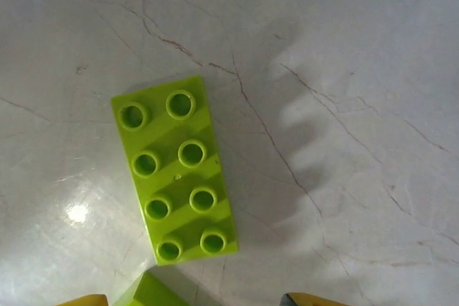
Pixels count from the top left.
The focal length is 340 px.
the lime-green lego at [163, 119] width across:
1.2 in
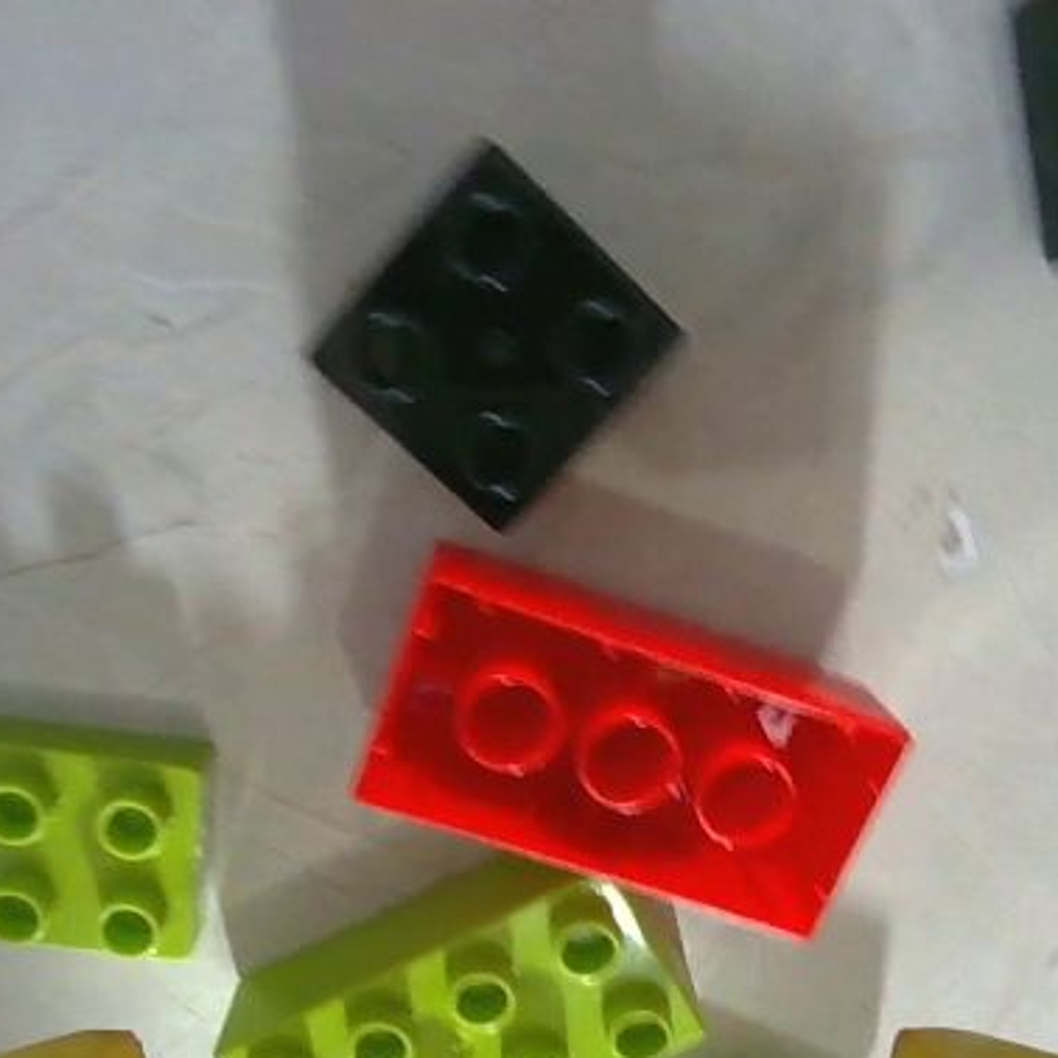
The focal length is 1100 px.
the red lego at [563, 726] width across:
1.3 in
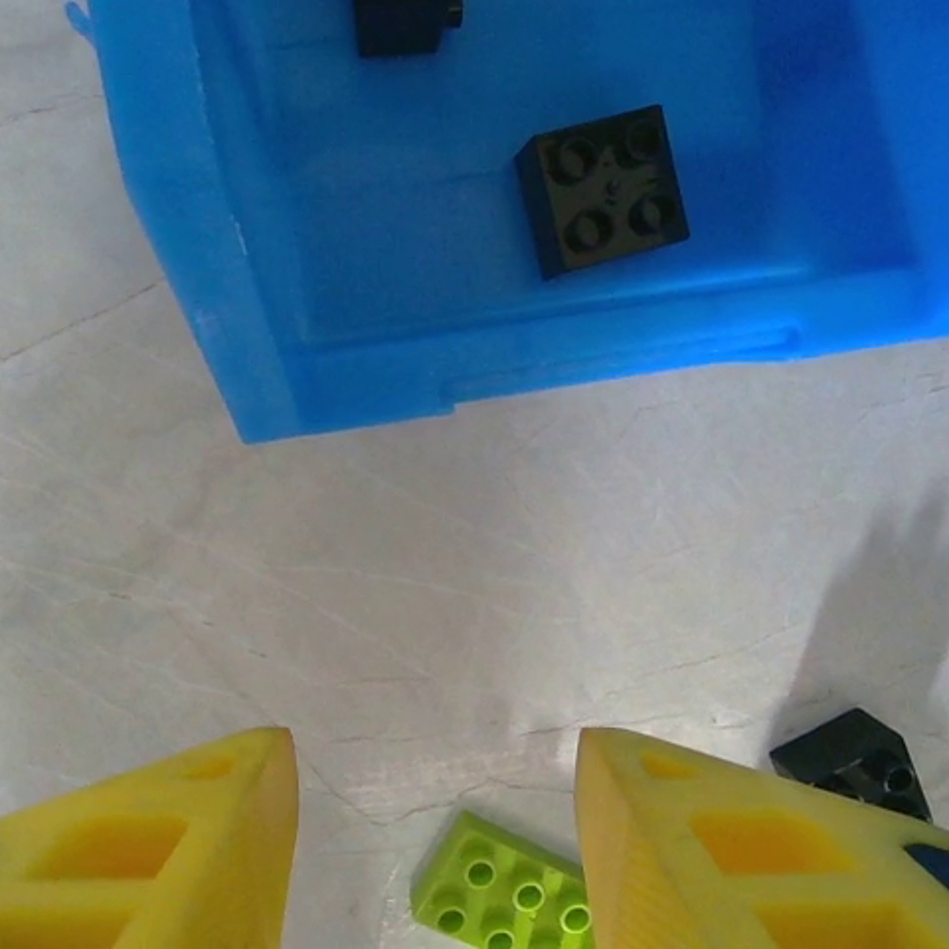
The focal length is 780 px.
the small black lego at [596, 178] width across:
1.4 in
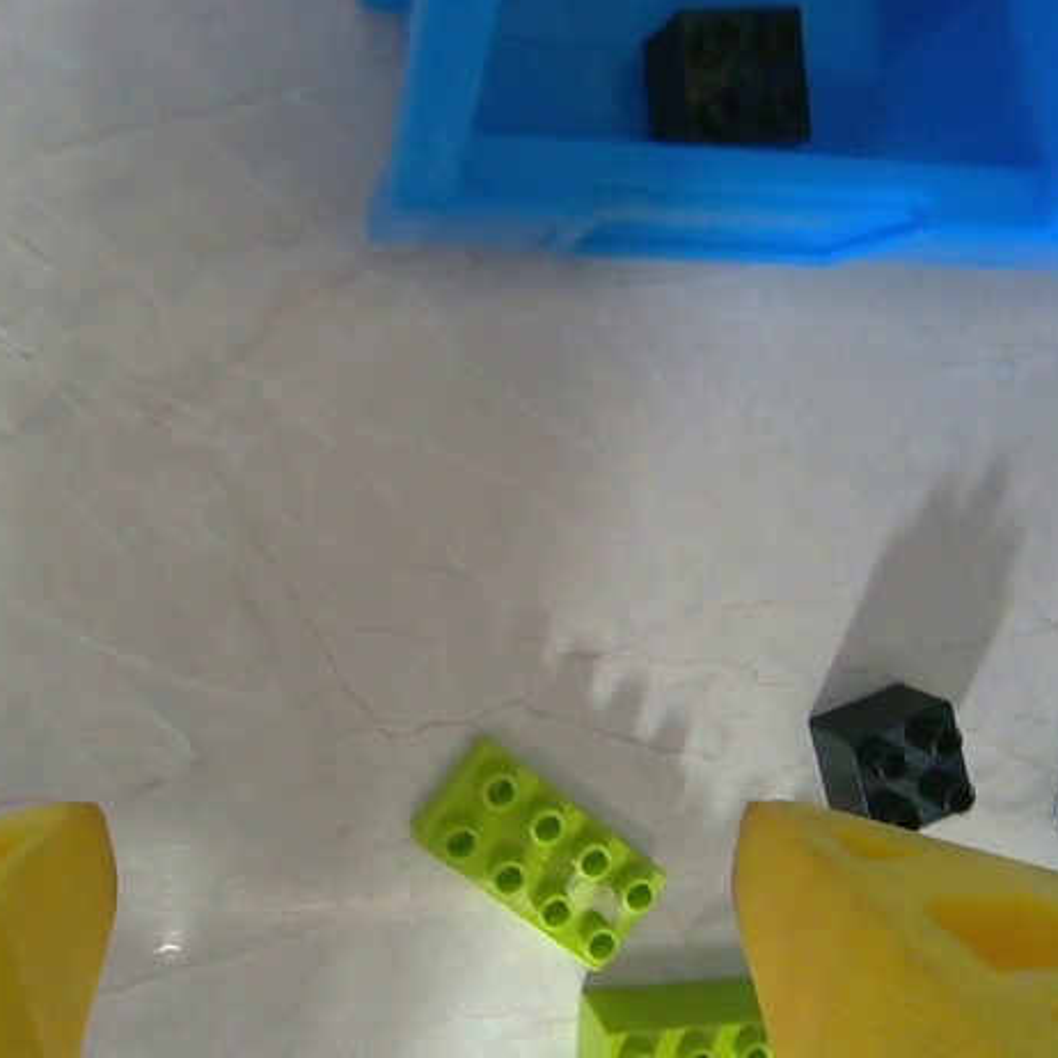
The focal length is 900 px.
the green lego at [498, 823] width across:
1.2 in
